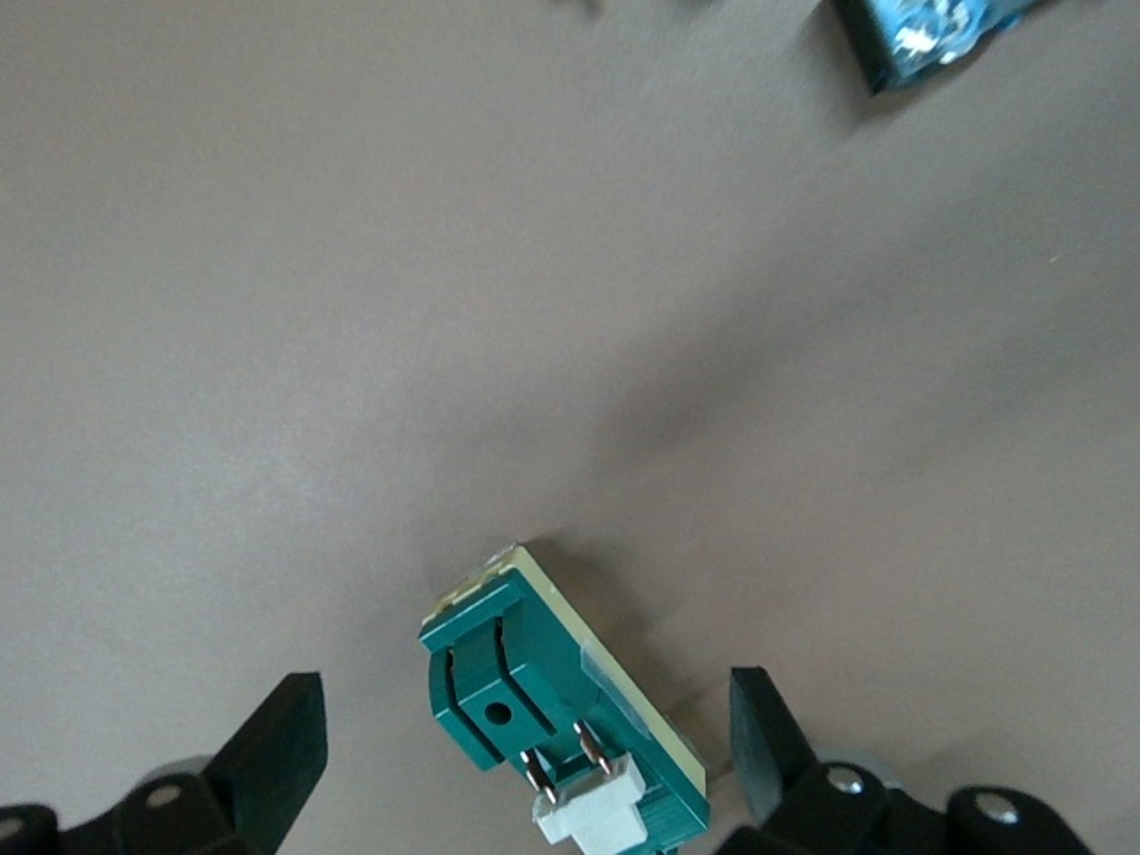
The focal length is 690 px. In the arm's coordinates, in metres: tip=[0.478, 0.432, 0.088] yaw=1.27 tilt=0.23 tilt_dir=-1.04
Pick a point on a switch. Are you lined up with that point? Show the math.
Switch: pixel (519, 686)
Where the gripper would land: (579, 529)
Gap right in the picture ~ -0.014 m
Gap up in the picture ~ -0.037 m
Picture right, in the arm's axes = (cos(yaw), sin(yaw)) = (cos(1.27), sin(1.27)) = (0.296, 0.955)
Picture up, in the arm's axes = (-sin(yaw), cos(yaw)) = (-0.955, 0.296)
Move = gap right * picture right + gap up * picture up = -0.014 * (0.296, 0.955) + (-0.037) * (-0.955, 0.296) = (0.031, -0.024) m
Goal = tip + move = (0.478, 0.432) + (0.031, -0.024) = (0.509, 0.408) m
Length of the move = sqrt(0.031**2 + (-0.024)**2) = 0.039 m
Lined up (within 0.02 m)? 0.039 >= 0.02, so no
